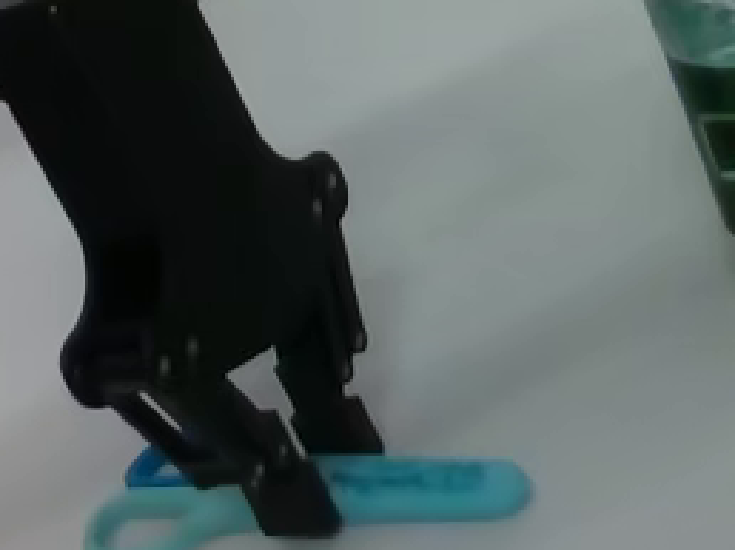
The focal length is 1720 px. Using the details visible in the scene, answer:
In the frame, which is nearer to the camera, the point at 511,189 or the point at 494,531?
the point at 494,531

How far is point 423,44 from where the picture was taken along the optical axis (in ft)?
2.139

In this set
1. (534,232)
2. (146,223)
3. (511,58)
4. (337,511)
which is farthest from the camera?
(511,58)

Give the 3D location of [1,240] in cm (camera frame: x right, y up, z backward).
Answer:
(-13.1, 1.3, -65.2)

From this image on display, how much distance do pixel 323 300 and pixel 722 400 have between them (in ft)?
0.328

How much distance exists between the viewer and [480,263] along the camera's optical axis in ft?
1.678

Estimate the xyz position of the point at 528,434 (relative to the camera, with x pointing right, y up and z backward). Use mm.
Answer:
(41, -41, -438)

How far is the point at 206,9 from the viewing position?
0.763 metres

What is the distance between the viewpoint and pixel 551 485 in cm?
41.8

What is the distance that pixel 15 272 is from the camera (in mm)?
627

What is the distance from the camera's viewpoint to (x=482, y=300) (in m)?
0.495

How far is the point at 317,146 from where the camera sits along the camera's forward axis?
61.7 cm

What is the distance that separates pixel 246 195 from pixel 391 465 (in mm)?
88

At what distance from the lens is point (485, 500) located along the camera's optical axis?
417 mm

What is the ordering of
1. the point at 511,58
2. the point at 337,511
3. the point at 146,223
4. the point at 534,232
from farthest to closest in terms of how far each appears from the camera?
the point at 511,58 > the point at 534,232 > the point at 337,511 > the point at 146,223

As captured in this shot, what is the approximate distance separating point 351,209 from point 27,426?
120 millimetres

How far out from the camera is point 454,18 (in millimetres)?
661

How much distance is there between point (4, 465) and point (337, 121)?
177 millimetres

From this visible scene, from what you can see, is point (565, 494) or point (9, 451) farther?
point (9, 451)

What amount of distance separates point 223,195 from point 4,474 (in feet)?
0.575

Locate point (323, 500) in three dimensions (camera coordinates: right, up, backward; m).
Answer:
(-0.010, -0.054, -0.427)

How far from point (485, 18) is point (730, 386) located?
26.5 centimetres
